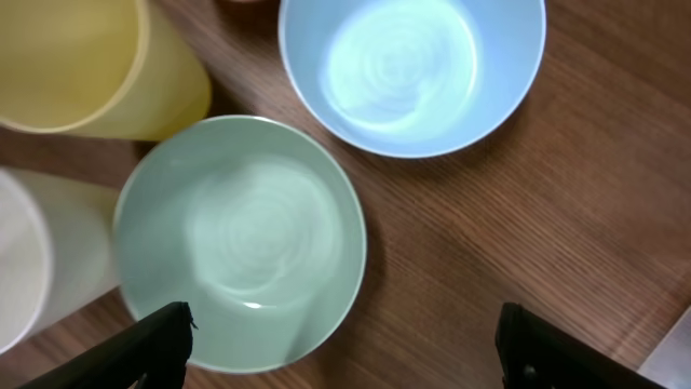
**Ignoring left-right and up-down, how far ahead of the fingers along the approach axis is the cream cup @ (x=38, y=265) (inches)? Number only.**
1.3

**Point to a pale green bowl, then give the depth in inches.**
(x=243, y=243), 8.2 in

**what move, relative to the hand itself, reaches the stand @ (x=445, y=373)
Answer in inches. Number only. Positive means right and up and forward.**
Can't see any stand.

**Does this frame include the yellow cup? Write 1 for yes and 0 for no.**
1

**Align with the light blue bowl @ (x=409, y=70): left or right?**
right

